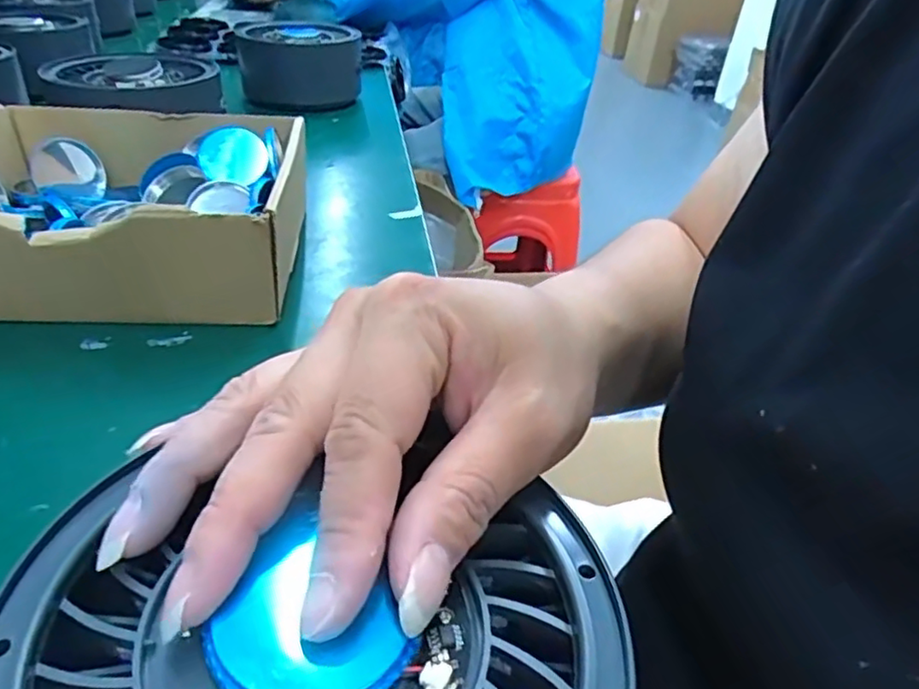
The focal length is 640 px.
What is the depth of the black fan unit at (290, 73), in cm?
74.2
